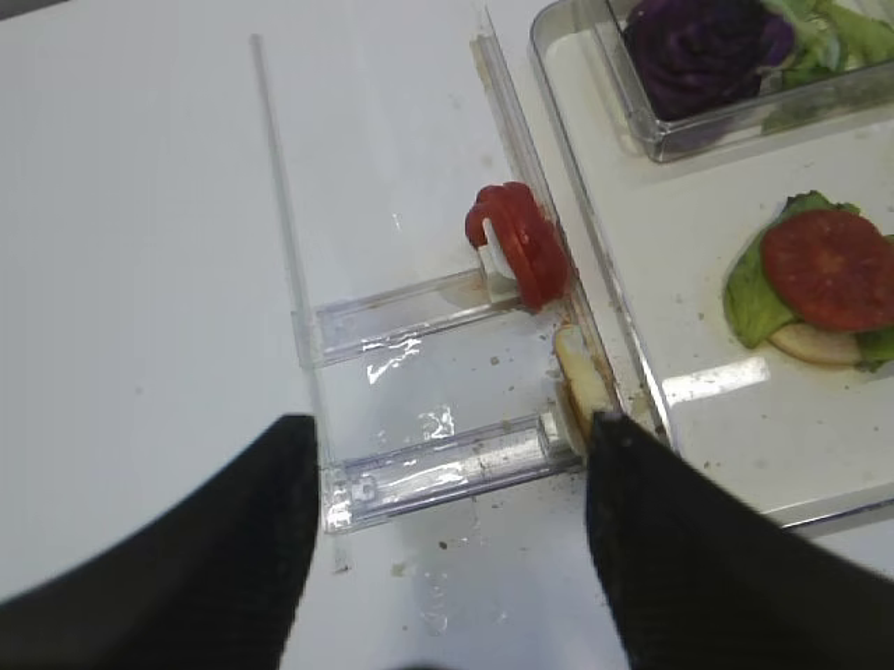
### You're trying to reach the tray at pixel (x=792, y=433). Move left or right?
right

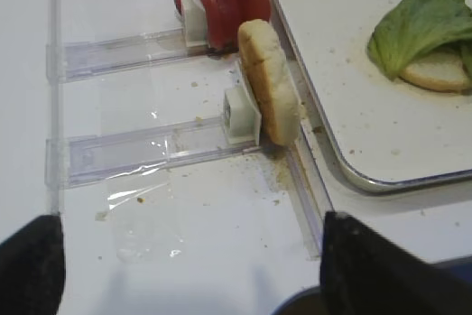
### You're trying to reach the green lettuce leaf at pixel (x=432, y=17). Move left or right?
right

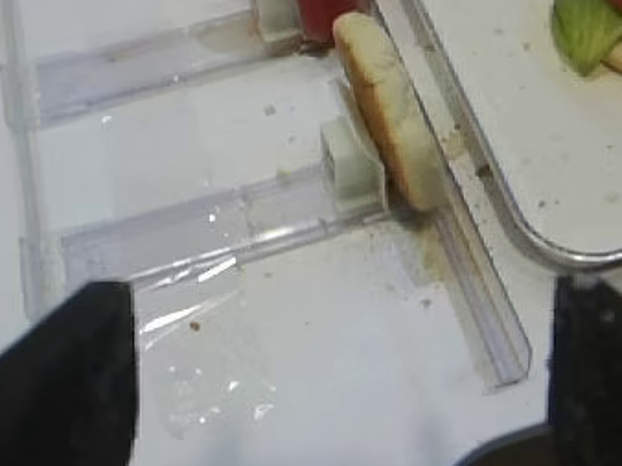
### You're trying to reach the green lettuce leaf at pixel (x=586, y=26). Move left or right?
right

